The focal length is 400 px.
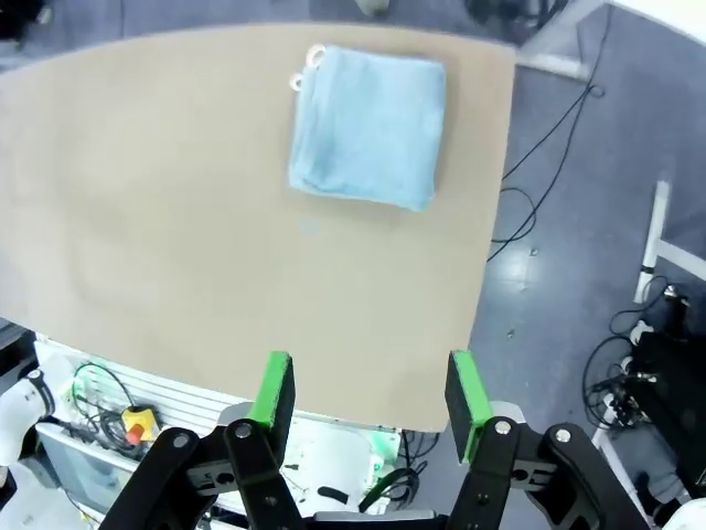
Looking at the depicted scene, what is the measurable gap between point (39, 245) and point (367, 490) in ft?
2.76

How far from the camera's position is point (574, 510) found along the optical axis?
0.08 metres

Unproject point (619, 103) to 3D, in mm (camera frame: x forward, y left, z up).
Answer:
(1190, -1007, 647)

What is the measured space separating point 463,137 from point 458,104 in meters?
0.04

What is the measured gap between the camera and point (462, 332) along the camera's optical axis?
57.1 cm

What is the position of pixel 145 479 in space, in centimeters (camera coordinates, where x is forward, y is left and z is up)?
(8.1, 5.3, -5.2)

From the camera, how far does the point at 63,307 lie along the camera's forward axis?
0.68 m

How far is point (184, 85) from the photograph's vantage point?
0.52 m

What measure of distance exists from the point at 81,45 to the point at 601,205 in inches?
94.73

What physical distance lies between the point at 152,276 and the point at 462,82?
1.865 feet

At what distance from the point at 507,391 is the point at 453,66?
144.9 cm

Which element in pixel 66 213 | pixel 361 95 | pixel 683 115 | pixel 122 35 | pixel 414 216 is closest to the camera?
pixel 361 95

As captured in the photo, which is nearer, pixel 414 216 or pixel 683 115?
pixel 414 216

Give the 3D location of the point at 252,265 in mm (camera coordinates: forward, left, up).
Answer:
(587, 155, 11)

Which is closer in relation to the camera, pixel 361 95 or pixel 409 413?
pixel 361 95

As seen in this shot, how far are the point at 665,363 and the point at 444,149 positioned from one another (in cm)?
130.4

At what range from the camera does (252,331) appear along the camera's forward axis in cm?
61.9

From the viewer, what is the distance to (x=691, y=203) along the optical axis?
123.4cm

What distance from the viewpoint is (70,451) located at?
3.089 ft

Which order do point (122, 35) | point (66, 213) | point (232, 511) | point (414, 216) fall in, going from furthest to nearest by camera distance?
point (122, 35)
point (232, 511)
point (66, 213)
point (414, 216)

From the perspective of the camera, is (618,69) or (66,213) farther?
(618,69)

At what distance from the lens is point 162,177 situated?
1.859ft

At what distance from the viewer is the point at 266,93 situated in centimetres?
51.2
